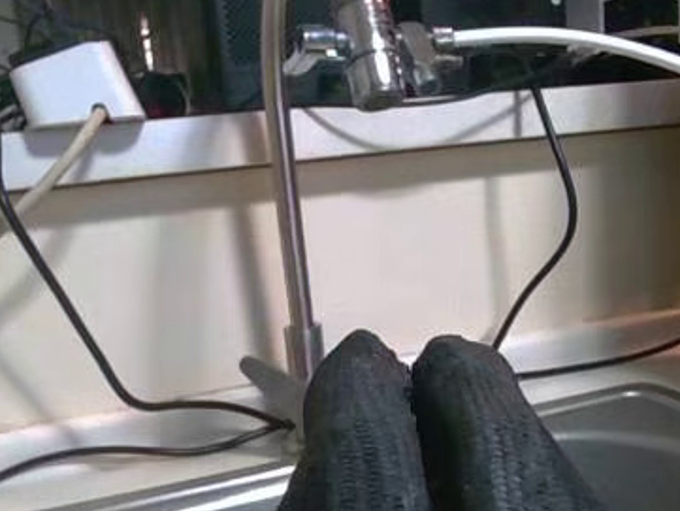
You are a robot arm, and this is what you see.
the faucet located at <289, 155> ↔ the point at <596, 293> distance: 31 centimetres
distance camera to the point at <64, 217>: 53 centimetres
the faucet located at <289, 155> distance from viewpoint: 51 centimetres
distance camera to the point at <42, 106>: 48 centimetres
estimated depth of the point at <234, 100>: 63 centimetres
the point at <596, 293> depth: 66 centimetres
